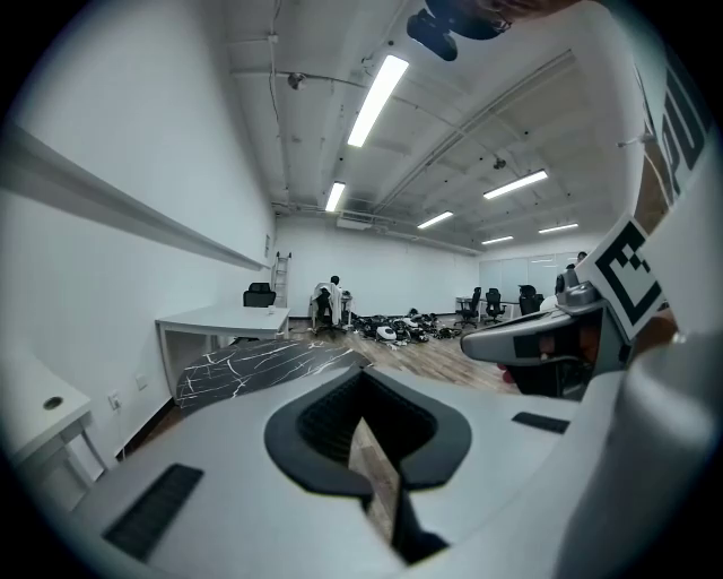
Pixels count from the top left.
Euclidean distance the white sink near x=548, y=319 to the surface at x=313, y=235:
not in view
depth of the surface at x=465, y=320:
15.3 feet
